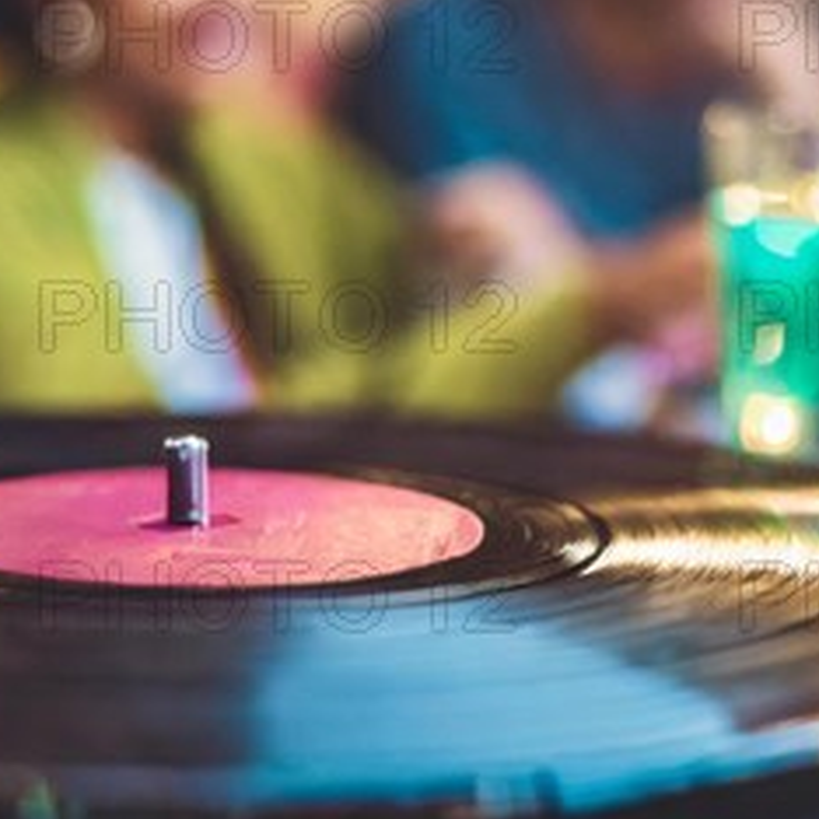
> Which is closer: the white top near (166,288), the glass of green liquid near (803,260)? Answer in a sentence.
It looks like the glass of green liquid is nearer.
> Give me the direct distance from the glass of green liquid near (803,260) to the green jacket near (285,225). Tell me briefly.
~0.6 meters
